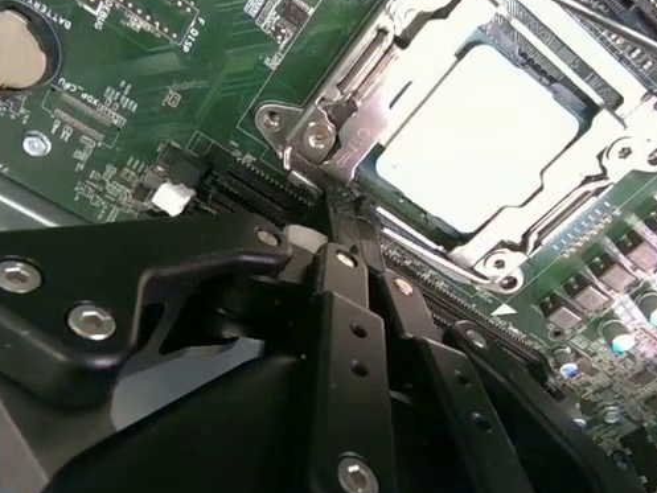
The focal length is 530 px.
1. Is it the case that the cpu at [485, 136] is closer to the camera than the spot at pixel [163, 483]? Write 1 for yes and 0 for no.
0
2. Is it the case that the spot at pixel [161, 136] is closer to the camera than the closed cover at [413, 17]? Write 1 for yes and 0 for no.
0
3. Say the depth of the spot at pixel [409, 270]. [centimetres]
17.3
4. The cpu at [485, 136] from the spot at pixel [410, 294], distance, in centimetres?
4.8
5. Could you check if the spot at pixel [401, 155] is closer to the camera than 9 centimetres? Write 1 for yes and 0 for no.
0
